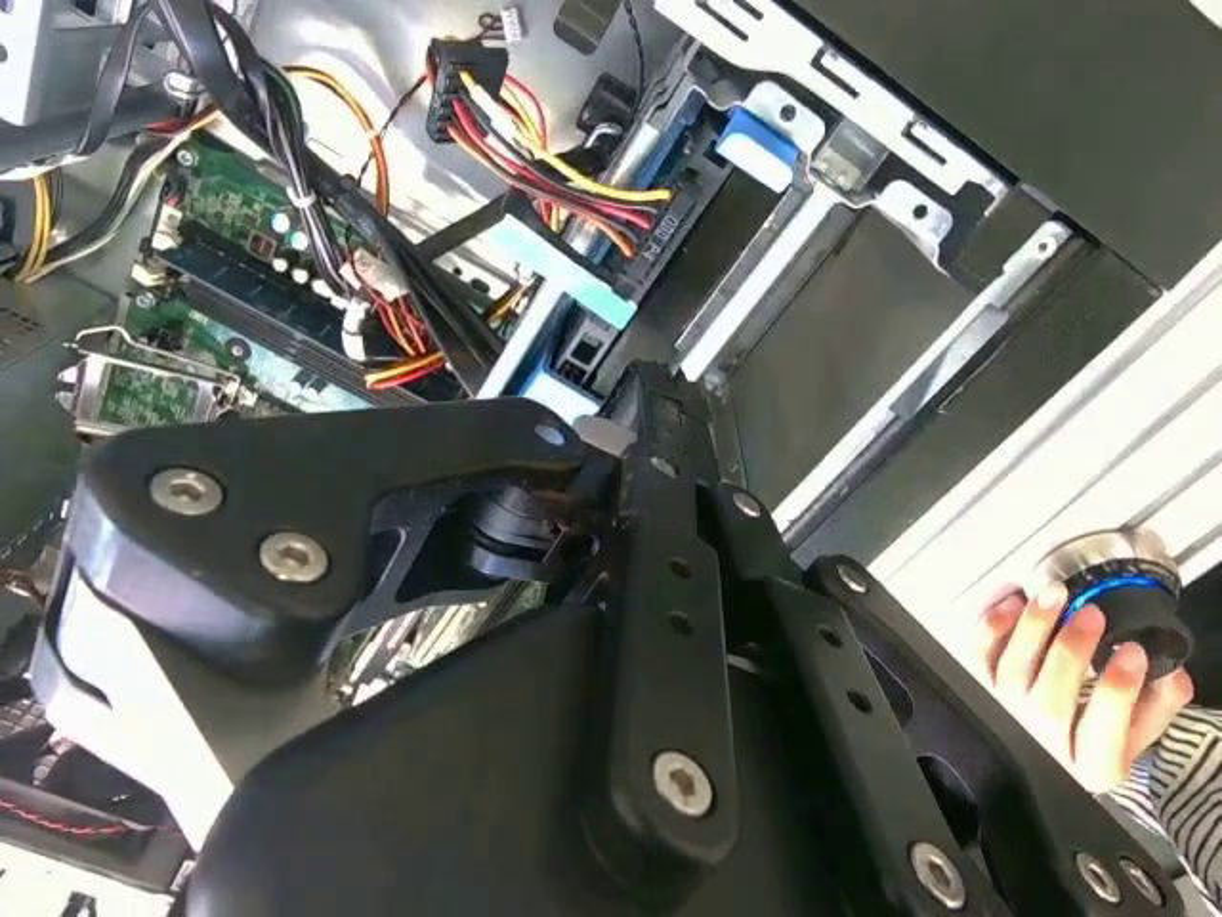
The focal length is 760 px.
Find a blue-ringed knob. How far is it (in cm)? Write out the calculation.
Pixel: (1129, 595)
Opposite edges: (1091, 531), (1154, 679)
Size in the image = √((1154 - 1091)² + (679 - 531)²) = 161 px
Actual size ≈ 7.7 cm
Depth = focal length · actual size / size in the image = 760 · 7.7 / 161 = 36.3 cm
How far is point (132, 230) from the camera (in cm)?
32.8
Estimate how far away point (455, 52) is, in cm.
16.9
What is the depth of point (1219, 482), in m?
0.375
